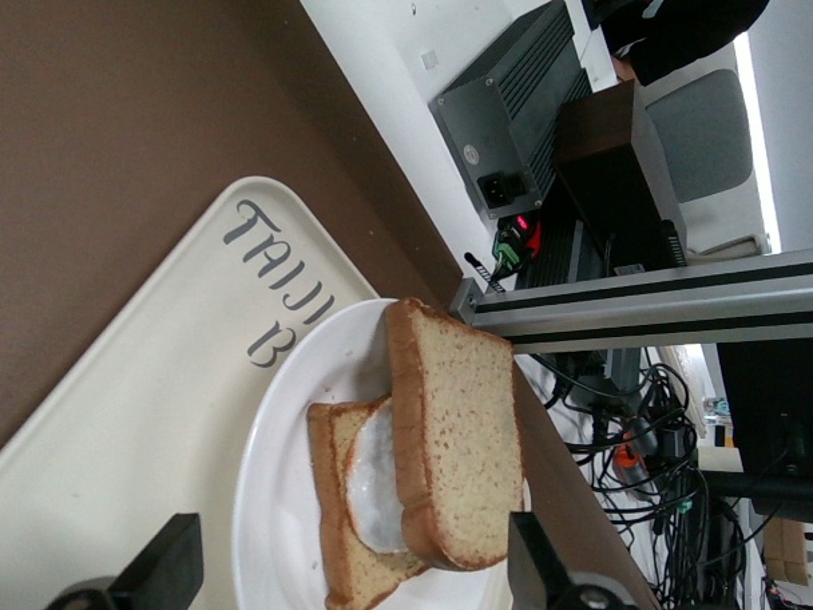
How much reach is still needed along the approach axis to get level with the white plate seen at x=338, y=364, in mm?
127
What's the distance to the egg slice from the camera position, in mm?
279
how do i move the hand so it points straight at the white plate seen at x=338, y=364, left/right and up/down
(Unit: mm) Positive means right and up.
[-18, 31]
